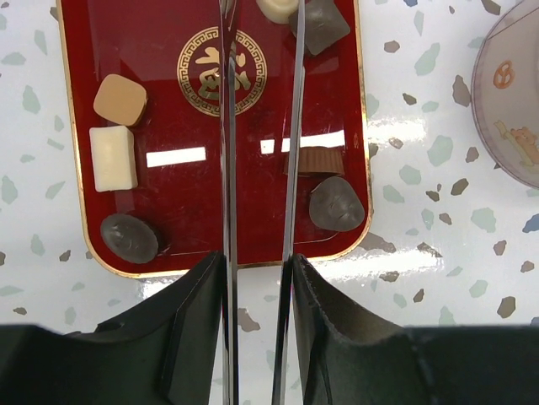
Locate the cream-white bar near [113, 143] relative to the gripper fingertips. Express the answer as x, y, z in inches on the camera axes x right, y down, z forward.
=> (-3.3, -2.3, 1.4)
